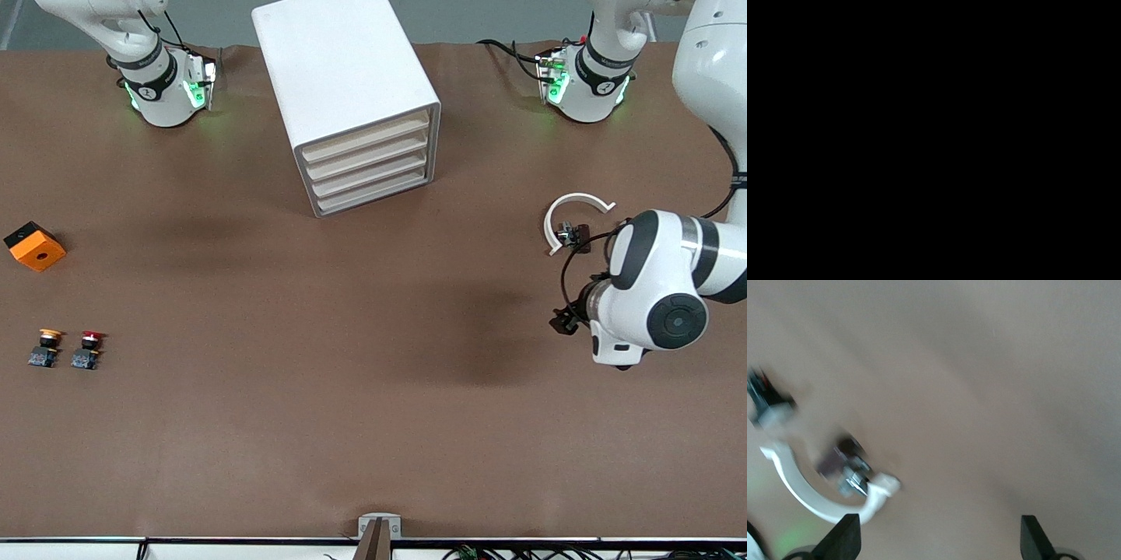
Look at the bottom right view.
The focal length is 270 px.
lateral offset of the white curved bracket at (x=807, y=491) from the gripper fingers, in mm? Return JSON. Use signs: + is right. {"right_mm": -209}
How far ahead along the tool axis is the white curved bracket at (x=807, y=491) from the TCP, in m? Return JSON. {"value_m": 0.227}
